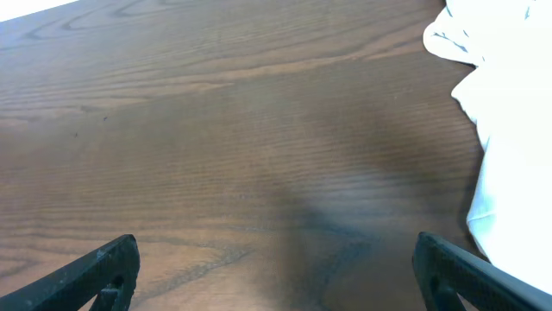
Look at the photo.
The gripper's remaining advance to be level with the white cloth at (x=489, y=34) is 18.2 centimetres.
The lateral offset of the white cloth at (x=489, y=34) from the gripper fingertips is 17.9 centimetres right.
In the gripper frame, the vertical correction needed to align with the white cloth at (x=489, y=34) is 6.6 centimetres up.
